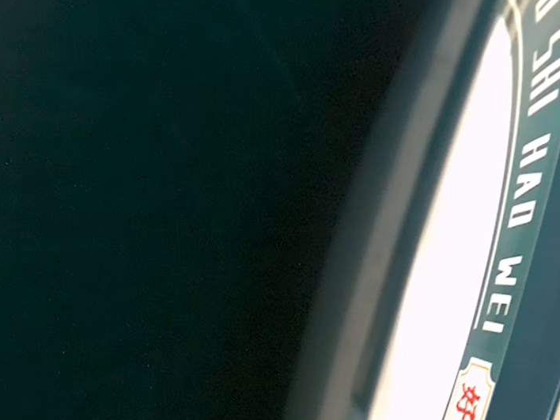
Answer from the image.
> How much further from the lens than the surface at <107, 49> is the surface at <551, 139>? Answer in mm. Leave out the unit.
129
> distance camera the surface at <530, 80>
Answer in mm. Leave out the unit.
146
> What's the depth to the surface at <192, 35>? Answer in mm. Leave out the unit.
61
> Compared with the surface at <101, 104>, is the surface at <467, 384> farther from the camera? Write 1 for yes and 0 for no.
1
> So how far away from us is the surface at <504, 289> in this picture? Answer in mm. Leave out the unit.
197
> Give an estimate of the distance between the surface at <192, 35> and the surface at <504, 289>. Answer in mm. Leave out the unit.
172
